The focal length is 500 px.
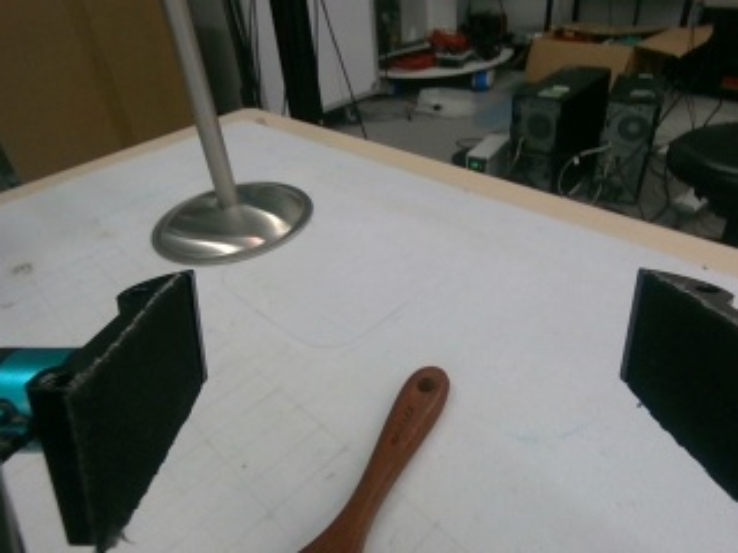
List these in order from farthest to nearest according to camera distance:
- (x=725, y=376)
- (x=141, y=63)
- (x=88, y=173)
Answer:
1. (x=141, y=63)
2. (x=88, y=173)
3. (x=725, y=376)

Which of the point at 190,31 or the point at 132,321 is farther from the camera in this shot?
the point at 190,31

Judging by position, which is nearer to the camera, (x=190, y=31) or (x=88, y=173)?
(x=190, y=31)

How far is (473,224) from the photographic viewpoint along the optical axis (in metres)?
0.410

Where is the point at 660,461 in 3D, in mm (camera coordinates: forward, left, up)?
(228, -132, -84)

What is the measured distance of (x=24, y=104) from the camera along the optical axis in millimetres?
1631

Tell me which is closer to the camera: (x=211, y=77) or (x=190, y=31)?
(x=190, y=31)

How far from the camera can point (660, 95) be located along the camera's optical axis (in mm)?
1490

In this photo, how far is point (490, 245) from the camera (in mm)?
384

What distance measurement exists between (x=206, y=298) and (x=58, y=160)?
1.766 m

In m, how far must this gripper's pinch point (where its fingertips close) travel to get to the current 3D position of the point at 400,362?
0.186

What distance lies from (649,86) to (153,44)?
67.25 inches

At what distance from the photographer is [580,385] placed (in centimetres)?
26.6

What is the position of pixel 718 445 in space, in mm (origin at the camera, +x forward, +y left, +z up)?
(75, -52, -25)

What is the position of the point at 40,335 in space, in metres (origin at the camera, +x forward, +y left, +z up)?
(0.346, 0.232, -0.042)

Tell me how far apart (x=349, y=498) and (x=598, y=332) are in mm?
174

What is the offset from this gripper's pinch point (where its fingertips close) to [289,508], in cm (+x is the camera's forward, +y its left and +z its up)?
(11.4, 4.3, -9.8)

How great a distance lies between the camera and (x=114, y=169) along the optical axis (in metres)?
0.599

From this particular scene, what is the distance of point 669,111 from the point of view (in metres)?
2.149

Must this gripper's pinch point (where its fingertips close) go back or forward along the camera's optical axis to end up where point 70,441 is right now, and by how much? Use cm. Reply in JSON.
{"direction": "back", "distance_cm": 5.4}

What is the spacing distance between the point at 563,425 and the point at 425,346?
0.088 m

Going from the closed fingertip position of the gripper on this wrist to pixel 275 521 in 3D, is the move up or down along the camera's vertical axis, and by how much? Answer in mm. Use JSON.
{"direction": "down", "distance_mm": 102}

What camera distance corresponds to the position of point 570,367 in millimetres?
277

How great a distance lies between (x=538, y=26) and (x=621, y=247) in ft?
10.213

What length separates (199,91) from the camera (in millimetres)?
387

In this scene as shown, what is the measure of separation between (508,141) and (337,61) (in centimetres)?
104.8

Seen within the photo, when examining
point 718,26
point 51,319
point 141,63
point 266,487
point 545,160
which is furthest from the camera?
point 718,26
